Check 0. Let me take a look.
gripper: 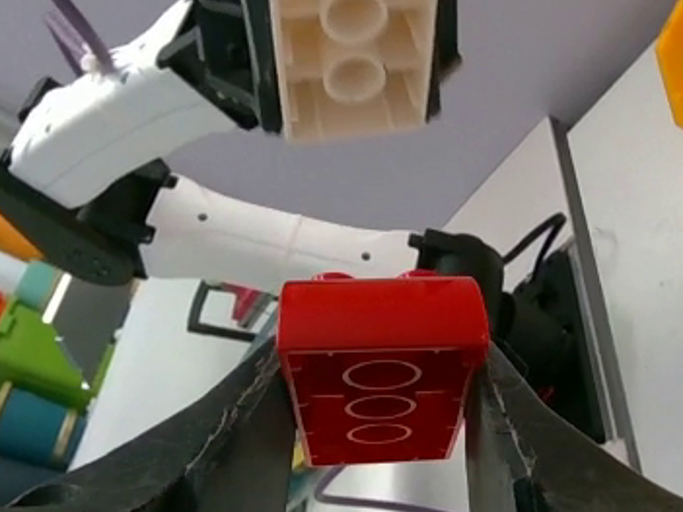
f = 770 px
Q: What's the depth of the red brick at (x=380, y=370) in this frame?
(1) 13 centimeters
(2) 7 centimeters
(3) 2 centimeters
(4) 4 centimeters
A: 1
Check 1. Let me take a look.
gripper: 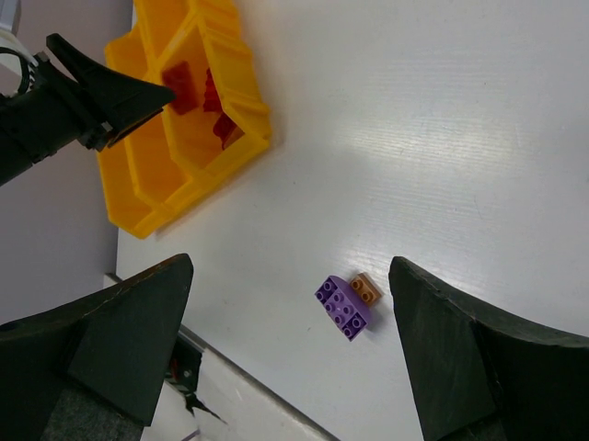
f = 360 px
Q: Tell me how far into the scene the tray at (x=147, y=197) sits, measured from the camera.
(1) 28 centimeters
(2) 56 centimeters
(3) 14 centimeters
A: 2
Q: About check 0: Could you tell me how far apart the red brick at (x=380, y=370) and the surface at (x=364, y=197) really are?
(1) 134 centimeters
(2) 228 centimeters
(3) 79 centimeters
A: 3
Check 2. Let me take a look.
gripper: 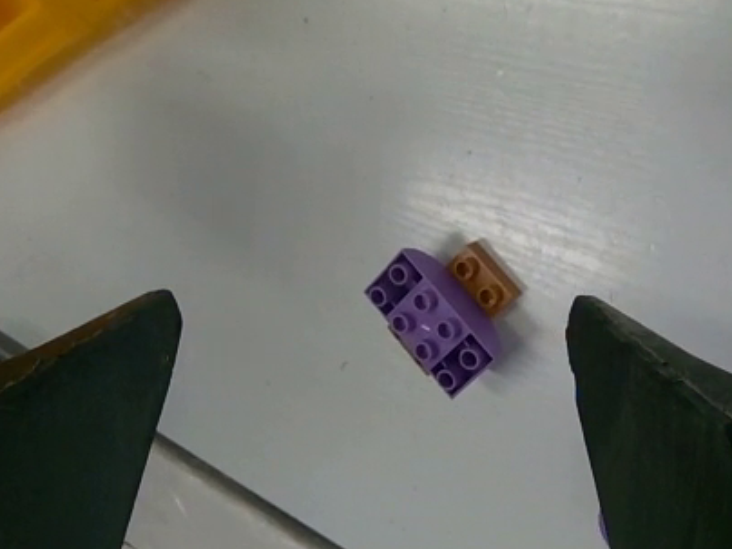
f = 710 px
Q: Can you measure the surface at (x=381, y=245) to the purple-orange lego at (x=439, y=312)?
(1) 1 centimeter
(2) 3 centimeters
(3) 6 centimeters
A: 3
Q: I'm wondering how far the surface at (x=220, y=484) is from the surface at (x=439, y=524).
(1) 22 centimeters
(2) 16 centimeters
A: 2
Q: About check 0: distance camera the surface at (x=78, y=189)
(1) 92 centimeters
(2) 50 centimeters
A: 2
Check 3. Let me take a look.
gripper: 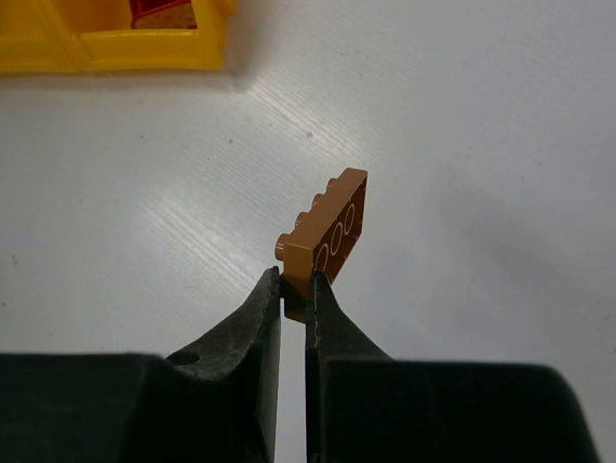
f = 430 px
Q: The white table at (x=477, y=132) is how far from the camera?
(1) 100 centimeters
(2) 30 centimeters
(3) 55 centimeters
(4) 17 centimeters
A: 2
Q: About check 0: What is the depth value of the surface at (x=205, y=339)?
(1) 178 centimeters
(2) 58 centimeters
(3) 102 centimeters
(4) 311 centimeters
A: 1
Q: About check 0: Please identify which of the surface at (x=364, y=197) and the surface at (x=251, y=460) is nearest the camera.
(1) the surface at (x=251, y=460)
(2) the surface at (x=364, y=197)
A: 1
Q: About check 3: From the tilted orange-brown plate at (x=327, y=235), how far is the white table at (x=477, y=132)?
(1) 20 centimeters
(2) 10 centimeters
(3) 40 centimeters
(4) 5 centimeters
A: 1
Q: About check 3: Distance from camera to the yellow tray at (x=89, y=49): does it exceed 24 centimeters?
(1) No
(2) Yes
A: 2
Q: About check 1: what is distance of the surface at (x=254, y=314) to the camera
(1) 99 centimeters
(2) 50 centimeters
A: 2
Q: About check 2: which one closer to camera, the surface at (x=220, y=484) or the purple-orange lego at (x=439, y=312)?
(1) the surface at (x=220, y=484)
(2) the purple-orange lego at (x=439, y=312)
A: 2
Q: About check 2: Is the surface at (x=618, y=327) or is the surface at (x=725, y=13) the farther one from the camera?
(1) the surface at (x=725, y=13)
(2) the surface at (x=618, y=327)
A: 1
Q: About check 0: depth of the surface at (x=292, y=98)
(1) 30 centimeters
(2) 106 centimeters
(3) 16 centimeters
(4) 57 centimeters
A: 3
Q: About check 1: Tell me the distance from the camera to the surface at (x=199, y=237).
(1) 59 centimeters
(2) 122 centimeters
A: 1
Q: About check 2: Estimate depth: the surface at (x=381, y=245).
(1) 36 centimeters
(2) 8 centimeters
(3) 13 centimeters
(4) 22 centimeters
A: 1
